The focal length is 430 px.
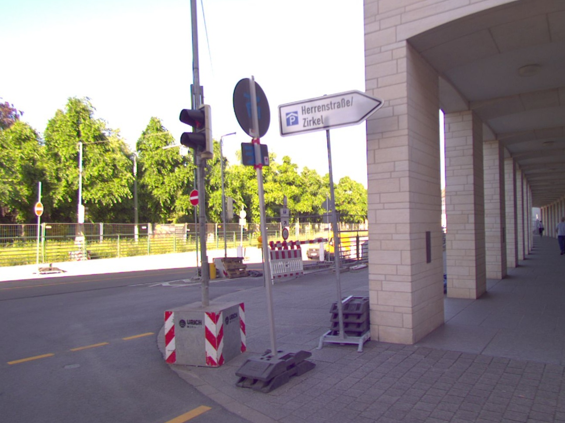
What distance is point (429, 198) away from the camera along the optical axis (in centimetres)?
566

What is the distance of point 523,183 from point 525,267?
402 cm

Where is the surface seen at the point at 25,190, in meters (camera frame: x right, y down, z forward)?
(-19.64, -1.52, 33.94)

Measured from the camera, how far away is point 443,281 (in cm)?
608

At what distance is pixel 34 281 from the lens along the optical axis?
63.2 feet

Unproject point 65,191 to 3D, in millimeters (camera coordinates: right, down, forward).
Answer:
(-13650, -1241, 27851)

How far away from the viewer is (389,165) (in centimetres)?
531

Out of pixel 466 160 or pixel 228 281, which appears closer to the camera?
pixel 466 160

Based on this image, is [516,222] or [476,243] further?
[516,222]

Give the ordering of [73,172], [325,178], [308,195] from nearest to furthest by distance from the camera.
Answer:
[73,172] → [308,195] → [325,178]

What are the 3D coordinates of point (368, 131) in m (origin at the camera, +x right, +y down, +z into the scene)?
(1.06, -0.96, 5.36)

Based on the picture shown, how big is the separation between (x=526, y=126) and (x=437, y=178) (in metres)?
5.99

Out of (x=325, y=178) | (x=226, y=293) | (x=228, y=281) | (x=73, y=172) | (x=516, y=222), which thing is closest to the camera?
(x=226, y=293)

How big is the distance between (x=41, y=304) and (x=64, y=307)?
128 cm

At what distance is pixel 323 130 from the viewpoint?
5258 millimetres

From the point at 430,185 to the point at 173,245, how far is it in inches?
926

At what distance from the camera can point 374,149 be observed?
5.39m

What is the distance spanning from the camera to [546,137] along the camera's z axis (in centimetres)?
1144

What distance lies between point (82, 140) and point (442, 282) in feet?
95.6

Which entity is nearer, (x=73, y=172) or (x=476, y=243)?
(x=476, y=243)

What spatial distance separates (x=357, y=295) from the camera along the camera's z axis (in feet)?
32.8

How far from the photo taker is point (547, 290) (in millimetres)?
9298

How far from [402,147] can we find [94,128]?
2896 centimetres
